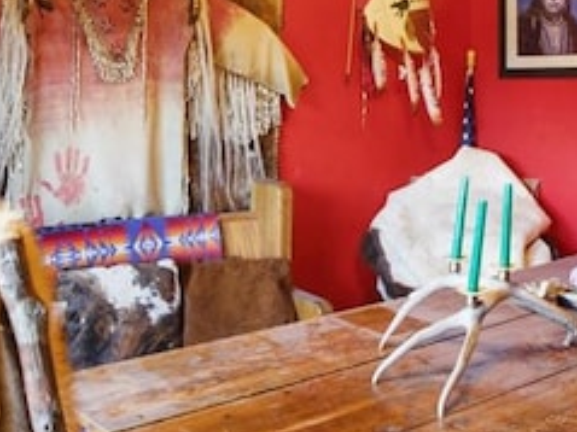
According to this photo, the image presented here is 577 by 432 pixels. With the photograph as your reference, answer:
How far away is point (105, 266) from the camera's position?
8.48 ft

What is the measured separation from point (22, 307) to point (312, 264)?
2.46 metres

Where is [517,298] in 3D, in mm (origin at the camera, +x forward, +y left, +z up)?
(1697, -454, -162)

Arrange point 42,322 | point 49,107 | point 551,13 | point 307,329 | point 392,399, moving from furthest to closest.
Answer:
point 551,13 > point 49,107 > point 307,329 > point 392,399 > point 42,322

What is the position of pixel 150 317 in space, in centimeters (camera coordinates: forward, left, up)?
(251, 37, -27)

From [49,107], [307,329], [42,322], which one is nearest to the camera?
[42,322]

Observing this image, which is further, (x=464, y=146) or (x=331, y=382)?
(x=464, y=146)

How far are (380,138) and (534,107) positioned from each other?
0.67 metres

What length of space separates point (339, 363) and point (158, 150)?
4.37 feet

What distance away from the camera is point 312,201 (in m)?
3.31

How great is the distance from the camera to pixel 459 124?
3.76 meters

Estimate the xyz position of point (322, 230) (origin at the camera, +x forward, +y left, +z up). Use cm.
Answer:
(336, -14, -5)

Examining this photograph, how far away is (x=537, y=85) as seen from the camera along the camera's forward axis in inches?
138

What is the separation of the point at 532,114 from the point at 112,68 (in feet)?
5.76

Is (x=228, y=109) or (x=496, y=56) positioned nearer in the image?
(x=228, y=109)

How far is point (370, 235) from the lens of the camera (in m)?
3.35

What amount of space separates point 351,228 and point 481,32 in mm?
1064

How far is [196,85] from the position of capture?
2878 millimetres

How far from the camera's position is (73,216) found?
267cm

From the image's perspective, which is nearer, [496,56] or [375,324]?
[375,324]

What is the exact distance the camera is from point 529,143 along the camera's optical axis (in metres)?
3.57

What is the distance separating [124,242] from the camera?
8.78ft

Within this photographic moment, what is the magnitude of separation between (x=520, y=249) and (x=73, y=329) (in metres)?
1.66
